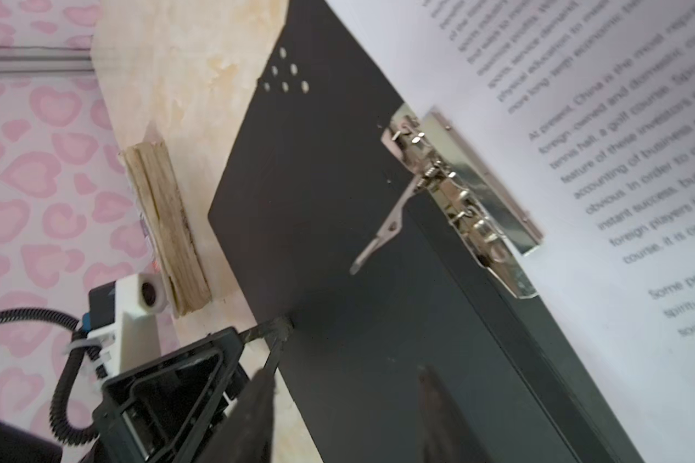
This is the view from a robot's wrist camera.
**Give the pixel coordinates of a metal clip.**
[457, 190]

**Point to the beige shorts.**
beige shorts not found

